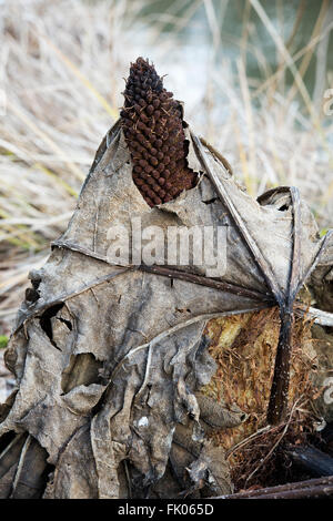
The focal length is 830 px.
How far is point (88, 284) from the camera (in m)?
1.76
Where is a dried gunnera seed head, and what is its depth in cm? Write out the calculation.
Pixel: (154, 136)
Endpoints: (139, 58), (168, 201)
Size in pixels = √((168 − 139)² + (201 − 58)²) = 146 px
Actual size ≈ 30.3 cm
Distance from the camera = focal length × actual size ÷ size in pixels = 830 × 30.3 ÷ 146 = 172.3 cm
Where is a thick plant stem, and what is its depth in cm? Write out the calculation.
Pixel: (281, 370)
Endpoints: (274, 425), (288, 307)
Size in pixels = √((288 − 274)² + (425 − 307)²) = 119 px
Actual size ≈ 24.7 cm
Distance from the camera = focal length × actual size ÷ size in pixels = 830 × 24.7 ÷ 119 = 172.3 cm
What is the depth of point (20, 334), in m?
1.81
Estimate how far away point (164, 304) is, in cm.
173.7
